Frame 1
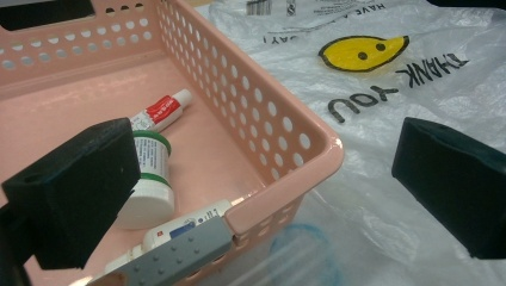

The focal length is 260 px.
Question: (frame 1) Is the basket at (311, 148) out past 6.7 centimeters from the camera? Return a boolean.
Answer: True

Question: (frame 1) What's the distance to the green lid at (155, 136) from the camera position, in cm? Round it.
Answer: 18 centimeters

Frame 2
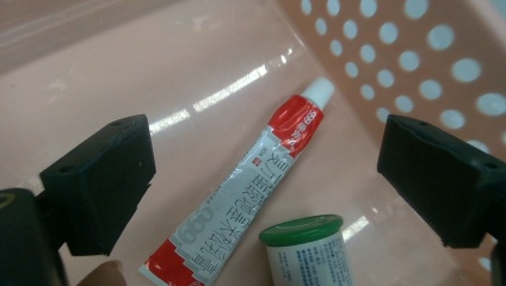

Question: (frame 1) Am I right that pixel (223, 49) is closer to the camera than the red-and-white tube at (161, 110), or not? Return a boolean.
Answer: True

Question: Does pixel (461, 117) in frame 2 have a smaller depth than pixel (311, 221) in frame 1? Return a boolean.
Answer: True

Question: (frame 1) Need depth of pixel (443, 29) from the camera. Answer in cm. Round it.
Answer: 40 centimeters

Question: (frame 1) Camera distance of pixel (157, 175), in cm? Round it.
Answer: 16 centimeters

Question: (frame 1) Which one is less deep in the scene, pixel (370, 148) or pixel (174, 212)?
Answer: Pixel (174, 212)

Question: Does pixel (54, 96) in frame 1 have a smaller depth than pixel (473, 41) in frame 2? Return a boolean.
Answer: False

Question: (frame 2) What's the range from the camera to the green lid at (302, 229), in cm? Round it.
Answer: 11 centimeters

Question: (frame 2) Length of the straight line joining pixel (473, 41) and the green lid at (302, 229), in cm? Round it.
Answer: 9 centimeters

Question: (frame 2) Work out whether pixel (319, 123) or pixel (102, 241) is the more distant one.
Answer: Pixel (319, 123)

